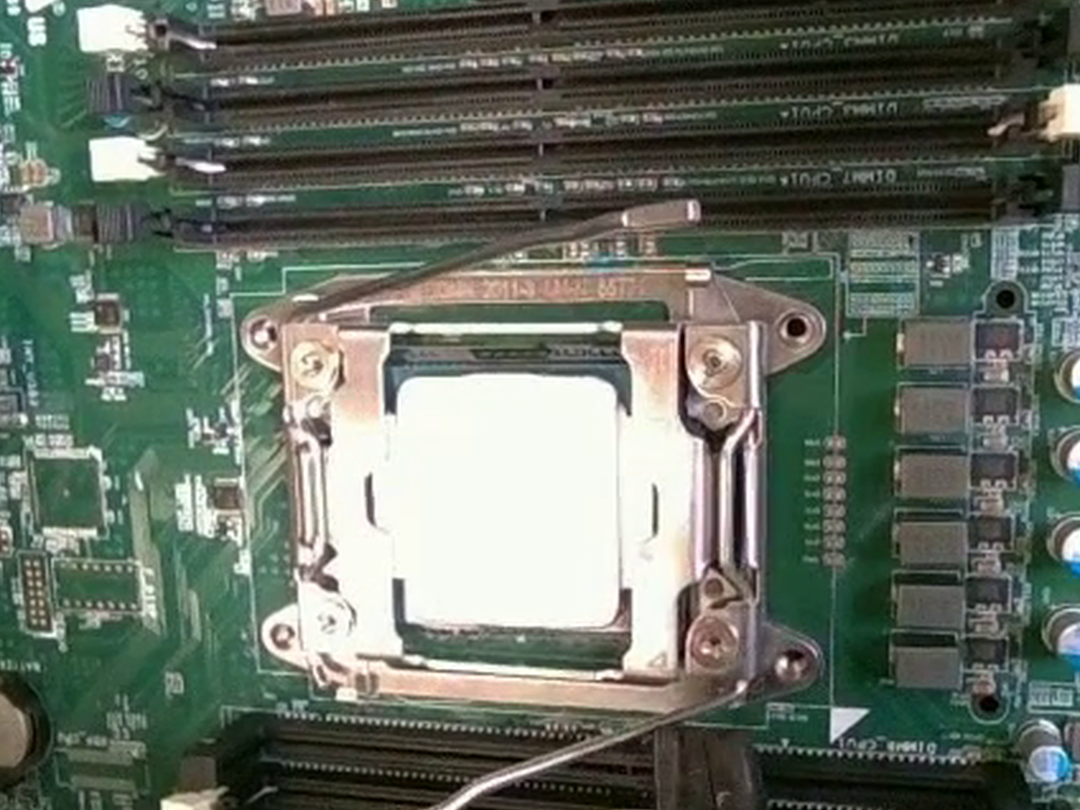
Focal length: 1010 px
I'm wondering whether the cpu is less wide than 6.3cm.
Answer: Yes
How far apart, point to point, are the socket at pixel (332,390) and the levers at pixel (475,790) in cm? Round it. Digits only.
Answer: 8
What's the depth to the socket in cm? Round it. Digits only.
Answer: 17
